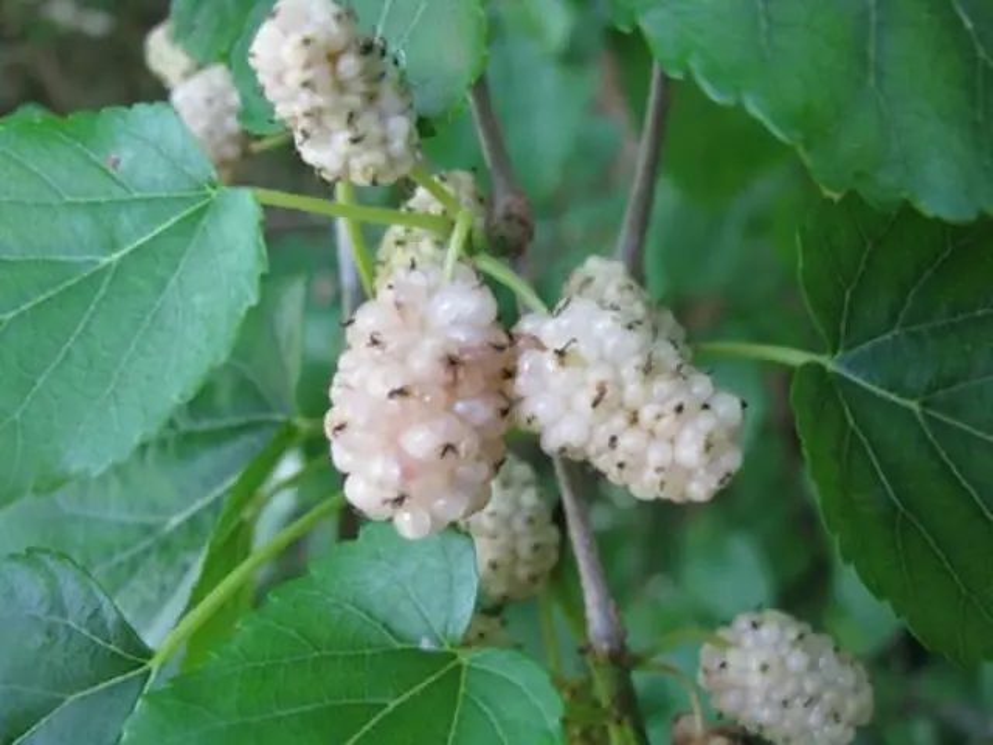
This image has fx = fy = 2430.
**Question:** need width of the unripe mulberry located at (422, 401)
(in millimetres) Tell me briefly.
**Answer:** The unripe mulberry located at (422, 401) measures 14 mm across.

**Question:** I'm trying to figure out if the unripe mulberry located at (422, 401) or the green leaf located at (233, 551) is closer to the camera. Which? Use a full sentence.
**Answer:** Comparing the unripe mulberry located at (422, 401) and the green leaf located at (233, 551), the smaller distance from the camera belongs to the unripe mulberry.

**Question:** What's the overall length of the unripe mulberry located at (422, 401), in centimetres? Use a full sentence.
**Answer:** A ruler laid along the unripe mulberry located at (422, 401) would read about 2.2 cm.

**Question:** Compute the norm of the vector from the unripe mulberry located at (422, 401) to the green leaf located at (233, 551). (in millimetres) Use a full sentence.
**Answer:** Going straight from the unripe mulberry located at (422, 401) to the green leaf located at (233, 551) covers 55 mm.

